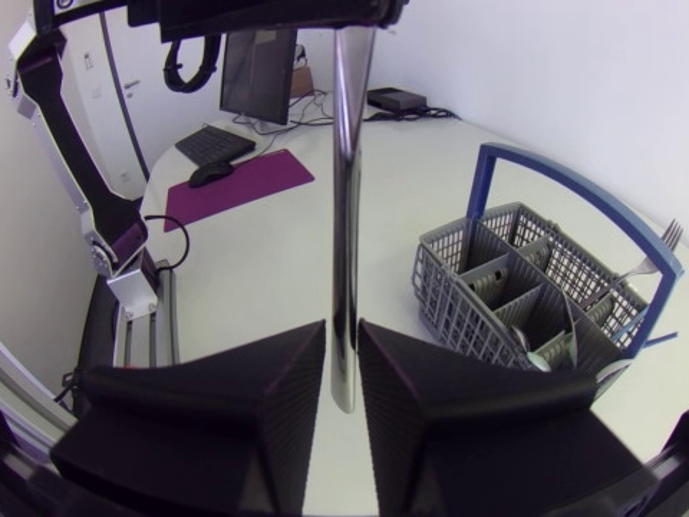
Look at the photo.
If you measured from the camera, would pixel (165, 316) or pixel (513, 151) be closer? Answer in a sentence. Between pixel (165, 316) and pixel (513, 151), the lens is nearest to pixel (513, 151).
If you measured from the camera, would pixel (128, 117) or pixel (472, 71) be closer? Answer in a sentence. Between pixel (128, 117) and pixel (472, 71), the lens is nearest to pixel (472, 71).
If you measured from the camera, would pixel (260, 154) or pixel (200, 287) be closer? Answer in a sentence. Between pixel (260, 154) and pixel (200, 287), the lens is nearest to pixel (200, 287).
What's the distance to pixel (319, 453) from the camera position? Answer in a sentence. Pixel (319, 453) has a depth from the camera of 27.4 centimetres.
Quick check: how far is pixel (165, 316) from pixel (260, 154)? Answer in a sentence. As the crow flies, pixel (165, 316) to pixel (260, 154) is 61.7 centimetres.
